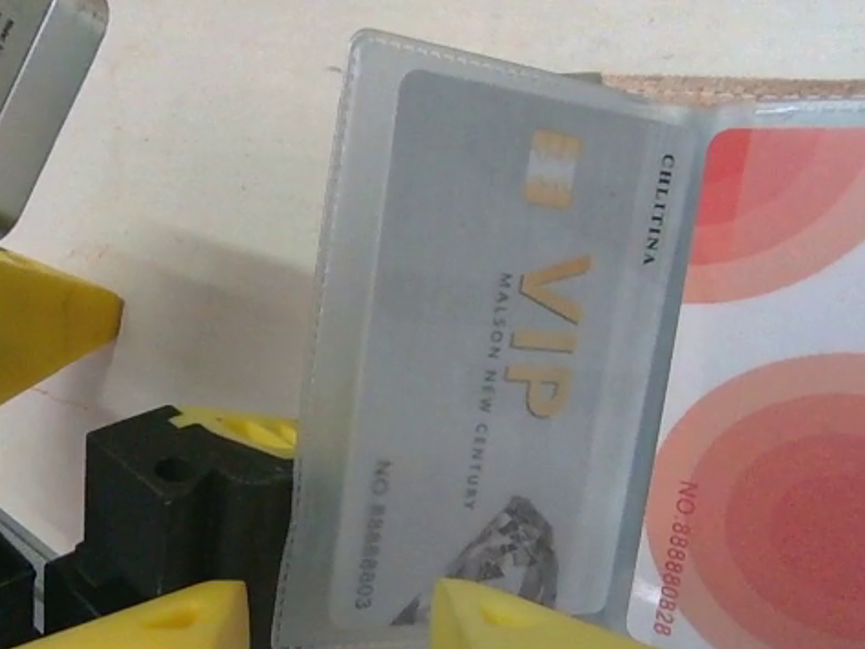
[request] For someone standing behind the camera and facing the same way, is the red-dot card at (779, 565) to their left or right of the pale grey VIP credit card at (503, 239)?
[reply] Right.
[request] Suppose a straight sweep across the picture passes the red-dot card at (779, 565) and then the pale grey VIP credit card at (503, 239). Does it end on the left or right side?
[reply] Left.
